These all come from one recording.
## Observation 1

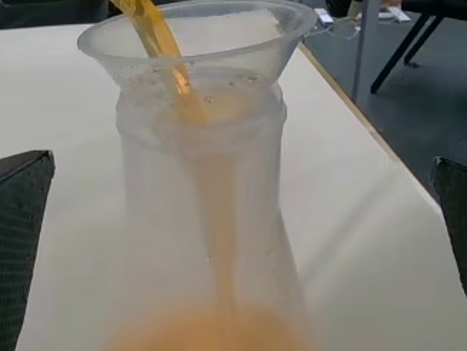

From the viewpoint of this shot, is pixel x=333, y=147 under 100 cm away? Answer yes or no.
Yes
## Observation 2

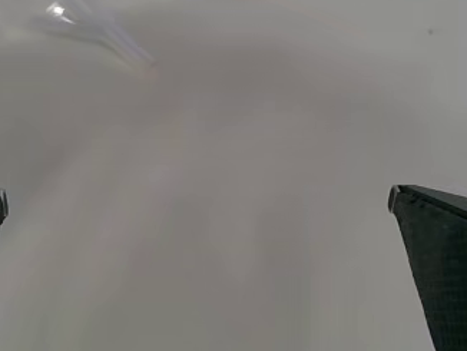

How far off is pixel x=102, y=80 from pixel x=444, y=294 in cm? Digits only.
23.9
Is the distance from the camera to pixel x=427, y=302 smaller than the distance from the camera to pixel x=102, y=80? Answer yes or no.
Yes
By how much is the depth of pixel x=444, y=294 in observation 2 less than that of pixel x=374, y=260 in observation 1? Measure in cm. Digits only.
23.3
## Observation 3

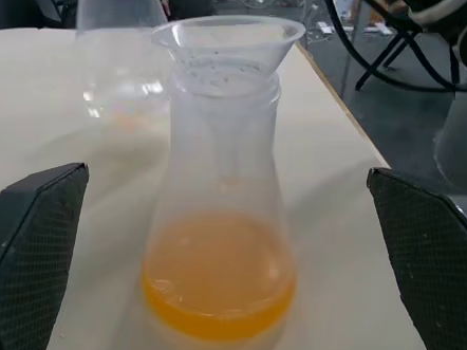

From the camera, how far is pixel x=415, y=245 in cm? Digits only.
8.3
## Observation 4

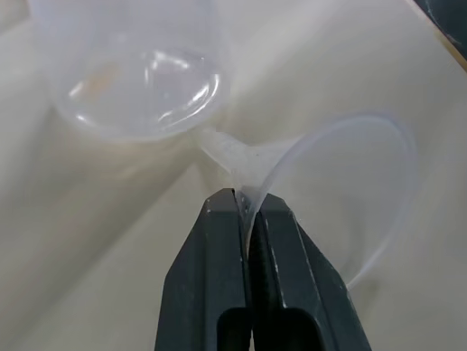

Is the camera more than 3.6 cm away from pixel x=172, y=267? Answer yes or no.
Yes
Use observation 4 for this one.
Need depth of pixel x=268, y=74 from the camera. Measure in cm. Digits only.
18.6
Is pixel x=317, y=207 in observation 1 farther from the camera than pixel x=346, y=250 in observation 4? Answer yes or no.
Yes
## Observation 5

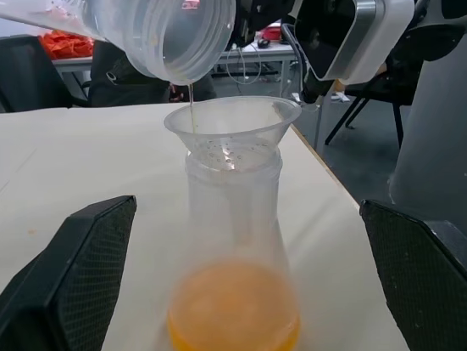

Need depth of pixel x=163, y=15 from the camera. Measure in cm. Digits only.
14.5
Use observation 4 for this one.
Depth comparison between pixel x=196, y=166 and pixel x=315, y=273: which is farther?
pixel x=196, y=166
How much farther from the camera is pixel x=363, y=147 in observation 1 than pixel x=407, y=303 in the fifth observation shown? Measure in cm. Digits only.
36.3
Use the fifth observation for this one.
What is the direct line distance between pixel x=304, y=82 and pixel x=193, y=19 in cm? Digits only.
7.3
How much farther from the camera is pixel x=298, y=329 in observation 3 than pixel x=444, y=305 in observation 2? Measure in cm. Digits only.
15.0
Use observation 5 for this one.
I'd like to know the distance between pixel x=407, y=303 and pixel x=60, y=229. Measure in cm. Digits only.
8.0
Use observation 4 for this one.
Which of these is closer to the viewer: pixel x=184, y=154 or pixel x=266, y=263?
pixel x=266, y=263
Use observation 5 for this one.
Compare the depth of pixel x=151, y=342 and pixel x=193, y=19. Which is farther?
pixel x=151, y=342
